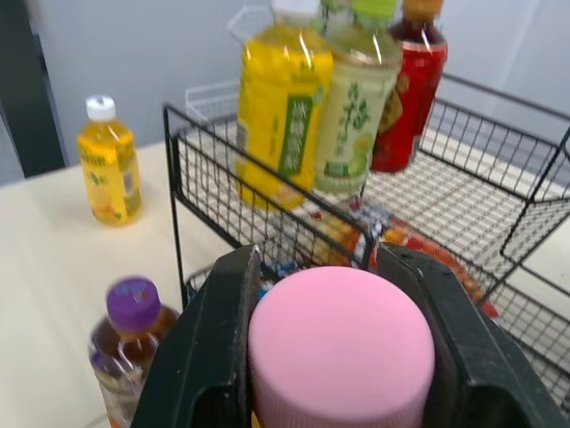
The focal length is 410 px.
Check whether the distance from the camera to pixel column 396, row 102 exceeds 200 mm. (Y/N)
Y.
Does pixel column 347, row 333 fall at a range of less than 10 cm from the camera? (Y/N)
Y.
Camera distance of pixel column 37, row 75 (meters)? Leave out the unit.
0.635
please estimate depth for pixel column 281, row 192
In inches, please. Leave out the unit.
11.6
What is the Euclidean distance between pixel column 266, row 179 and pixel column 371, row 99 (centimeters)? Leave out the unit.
9.5
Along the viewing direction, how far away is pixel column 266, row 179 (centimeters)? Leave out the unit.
28.7
